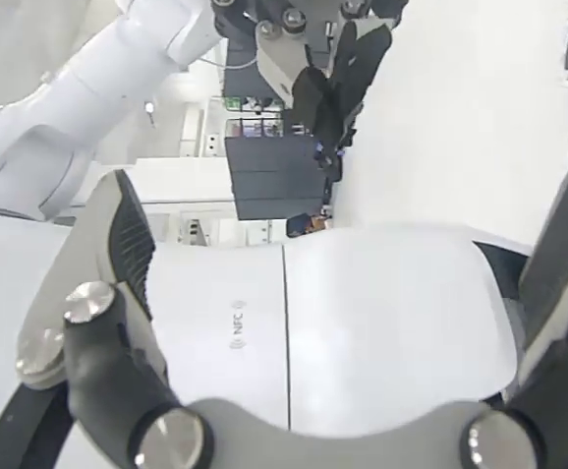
Q: Tell me how far into the scene the surface at x=183, y=365 sits, measured from the camera. I need it in meters. Leave out the unit.
A: 0.391
Q: From the camera's point of view, is the surface at x=231, y=217 or the surface at x=270, y=323 farther away?
A: surface at x=231, y=217
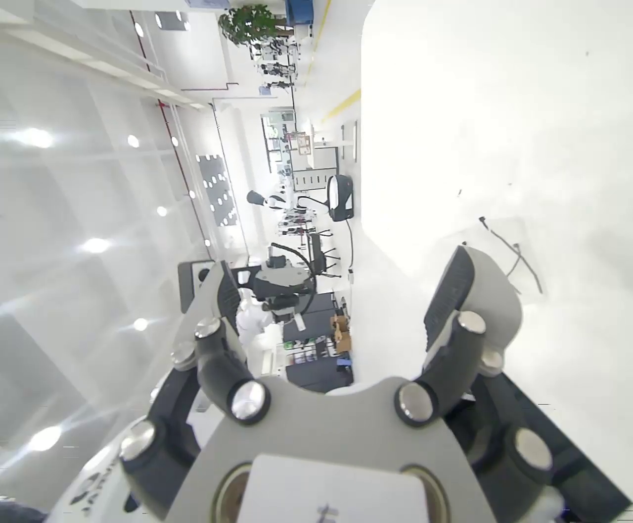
Q: Tell me how far into the scene the surface at x=367, y=339 sits, measured from the camera. I need it in meters. Leave out the unit.
A: 3.543
Q: From the camera's point of view, is the surface at x=542, y=141 or the surface at x=412, y=82 farther away?
A: surface at x=412, y=82
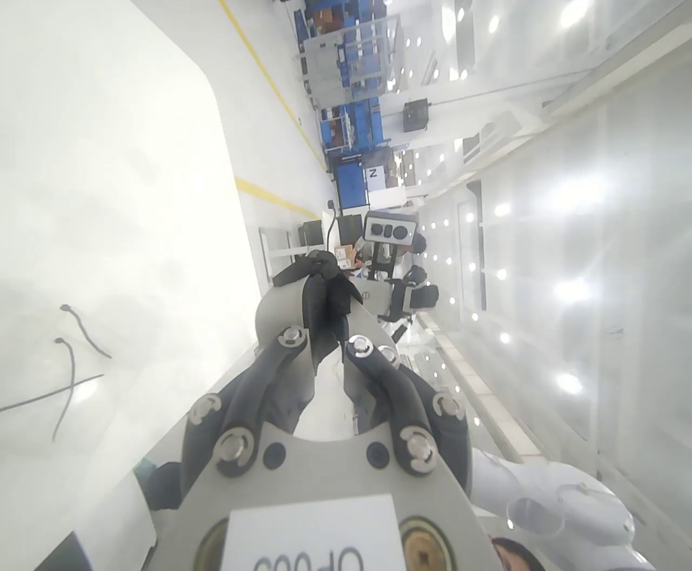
Q: Tell me how far into the scene the surface at x=114, y=224 sits, measured from the camera. I need it in meters. Leave out the unit.
A: 0.290
Q: From the camera's point of view, is the surface at x=601, y=562 or the surface at x=338, y=428 farther away?
A: surface at x=338, y=428
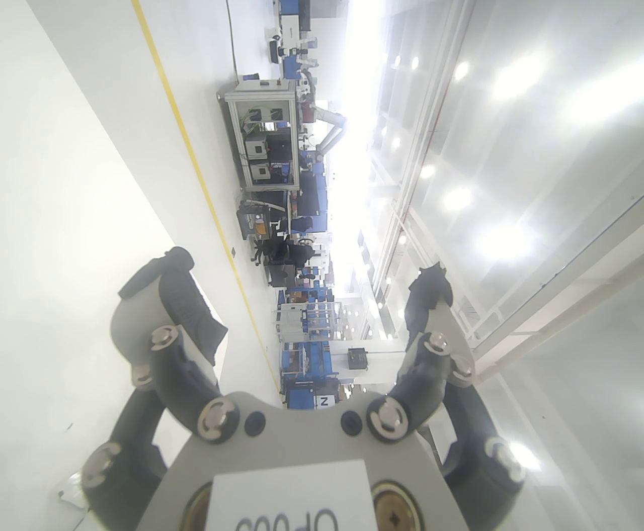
Q: Tell me how far into the scene the surface at x=163, y=129 sits, measured from the camera. I need it in meters. Leave out the unit.
A: 1.669
Q: From the camera's point of view, is the surface at x=158, y=214 or the surface at x=522, y=382 farther away?
A: surface at x=522, y=382
